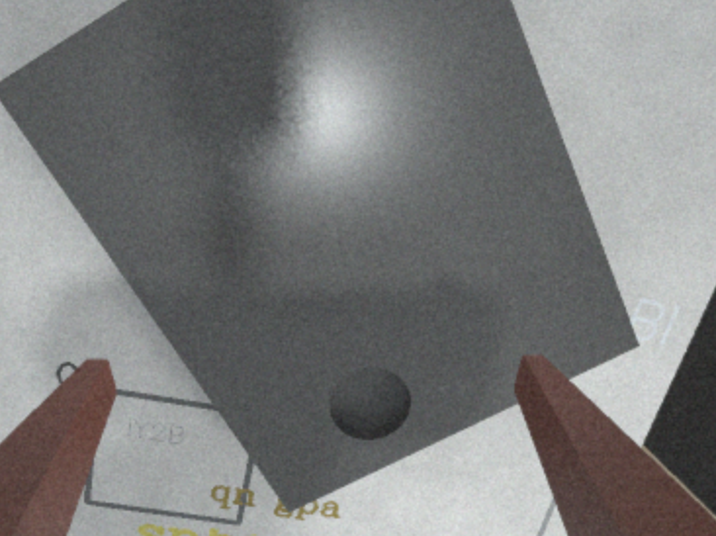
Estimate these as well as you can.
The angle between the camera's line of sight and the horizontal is 73°.
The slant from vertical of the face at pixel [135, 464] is 90°.
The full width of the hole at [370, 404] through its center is 1.4 in.
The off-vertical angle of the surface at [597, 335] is 90°.
